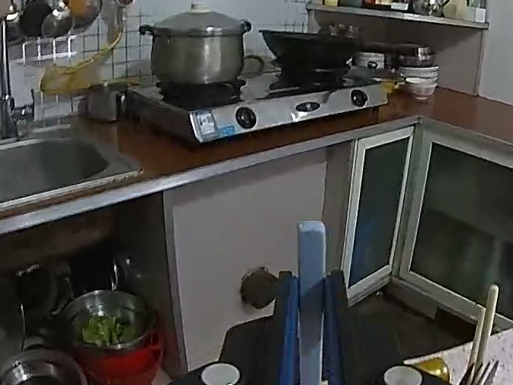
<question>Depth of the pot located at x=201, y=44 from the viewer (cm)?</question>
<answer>108.2</answer>
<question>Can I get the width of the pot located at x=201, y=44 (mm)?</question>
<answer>228</answer>
